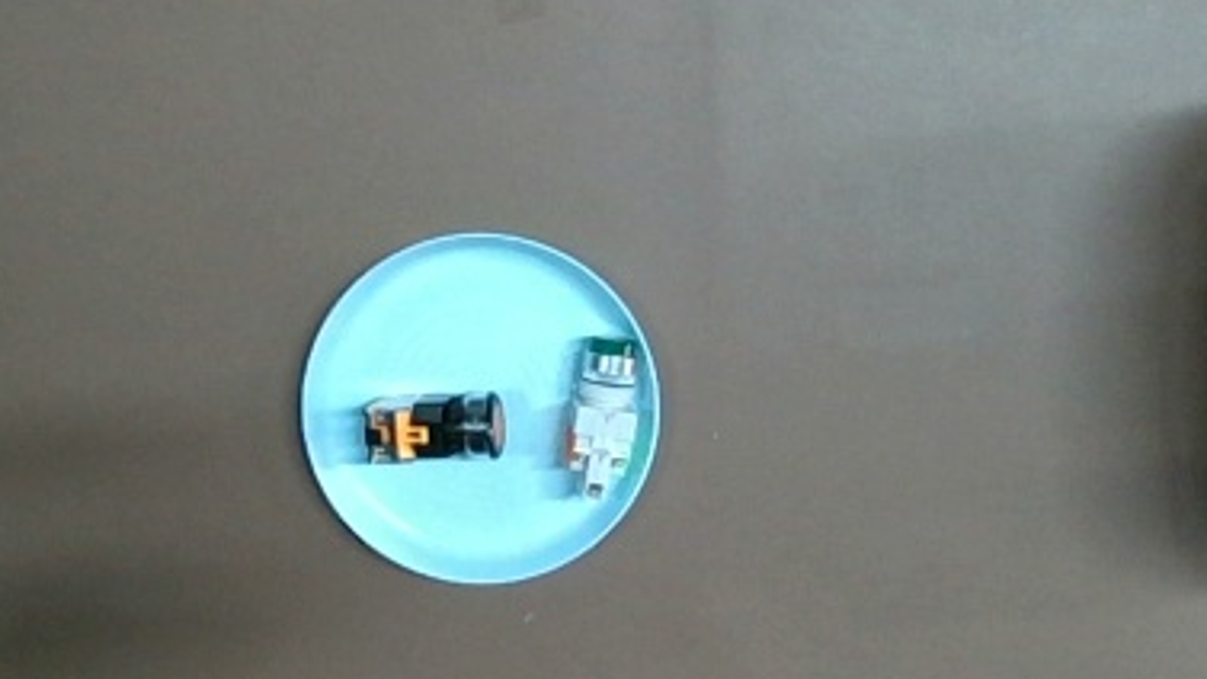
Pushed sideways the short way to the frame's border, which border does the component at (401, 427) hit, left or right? left
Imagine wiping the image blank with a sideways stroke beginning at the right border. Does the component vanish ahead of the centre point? no
